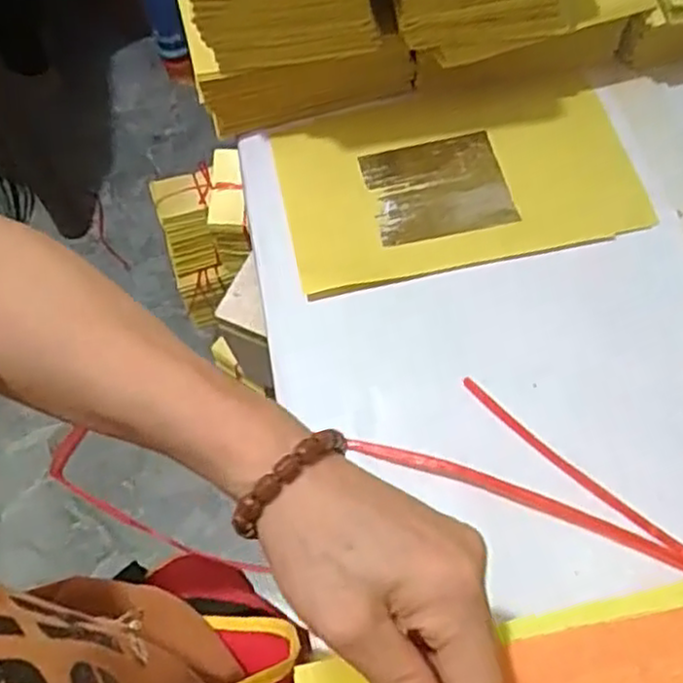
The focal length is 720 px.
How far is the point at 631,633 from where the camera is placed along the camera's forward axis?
0.925 ft

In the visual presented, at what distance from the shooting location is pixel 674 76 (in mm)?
587

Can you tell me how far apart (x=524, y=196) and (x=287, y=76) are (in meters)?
0.197

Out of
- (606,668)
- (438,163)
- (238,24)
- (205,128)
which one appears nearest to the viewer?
(606,668)

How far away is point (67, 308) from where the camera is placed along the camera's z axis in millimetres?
285

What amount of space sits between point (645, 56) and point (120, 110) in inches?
63.79

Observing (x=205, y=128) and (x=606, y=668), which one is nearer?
(x=606, y=668)

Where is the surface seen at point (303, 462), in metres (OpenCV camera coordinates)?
(-0.013, 0.042, 0.250)

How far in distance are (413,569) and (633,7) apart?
0.474 meters

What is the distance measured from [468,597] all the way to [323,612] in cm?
4.7

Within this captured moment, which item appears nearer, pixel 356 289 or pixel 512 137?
pixel 356 289

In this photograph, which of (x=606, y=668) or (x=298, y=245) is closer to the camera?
(x=606, y=668)

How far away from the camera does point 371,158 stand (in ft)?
1.816

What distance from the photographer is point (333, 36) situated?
1.643 ft

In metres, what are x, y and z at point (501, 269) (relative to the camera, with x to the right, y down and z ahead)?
(0.113, -0.051, 0.506)

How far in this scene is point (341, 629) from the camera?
0.752 feet

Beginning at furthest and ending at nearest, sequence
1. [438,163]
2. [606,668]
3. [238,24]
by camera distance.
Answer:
1. [438,163]
2. [238,24]
3. [606,668]

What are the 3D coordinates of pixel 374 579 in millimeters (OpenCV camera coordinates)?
(10, 76, 229)

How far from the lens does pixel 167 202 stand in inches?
53.91

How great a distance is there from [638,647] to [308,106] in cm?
44.4

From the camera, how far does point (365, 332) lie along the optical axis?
0.497m

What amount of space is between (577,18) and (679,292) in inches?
8.25

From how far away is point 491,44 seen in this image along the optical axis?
1.730 feet
